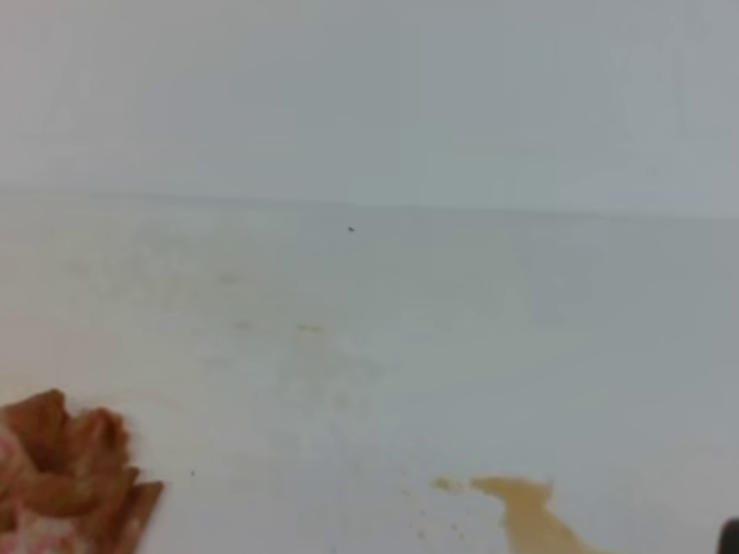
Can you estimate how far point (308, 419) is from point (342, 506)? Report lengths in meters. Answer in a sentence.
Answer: It's about 0.061 metres.
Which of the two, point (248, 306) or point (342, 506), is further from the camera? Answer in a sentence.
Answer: My answer is point (248, 306).
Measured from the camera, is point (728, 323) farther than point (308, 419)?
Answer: Yep
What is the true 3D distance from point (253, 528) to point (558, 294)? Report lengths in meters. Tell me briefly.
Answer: Straight line: 0.251 metres.
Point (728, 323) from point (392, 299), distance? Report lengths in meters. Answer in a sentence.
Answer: I'd say 0.199 metres.
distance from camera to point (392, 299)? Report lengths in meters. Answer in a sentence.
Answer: It's about 0.587 metres away.
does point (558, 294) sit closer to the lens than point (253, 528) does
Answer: Nope
